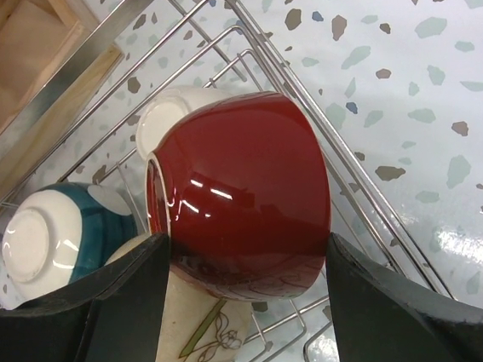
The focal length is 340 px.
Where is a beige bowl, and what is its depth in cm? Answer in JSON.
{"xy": [204, 329], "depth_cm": 19.9}
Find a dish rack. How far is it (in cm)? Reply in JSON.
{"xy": [252, 66], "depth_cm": 29.1}
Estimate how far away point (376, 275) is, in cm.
9.5
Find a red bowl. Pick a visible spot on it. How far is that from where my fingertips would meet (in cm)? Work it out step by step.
Where the fingertips would meet: pixel (247, 242), depth: about 14.9 cm
Red bowl: pixel (237, 186), depth: about 13.6 cm
Ahead = object depth - fingertip depth = 13.6 - 14.9 = -1.3 cm
Right of the fingertips: about -0.4 cm
Down from the fingertips: about -2.4 cm
Straight-line distance = sqrt(ahead^2 + right^2 + down^2) = sqrt((-1.3)^2 + (-0.4)^2 + (-2.4)^2) = 2.8 cm
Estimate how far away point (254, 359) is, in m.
0.263
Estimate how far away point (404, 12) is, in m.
0.241
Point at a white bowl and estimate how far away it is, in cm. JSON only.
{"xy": [174, 102], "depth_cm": 24.0}
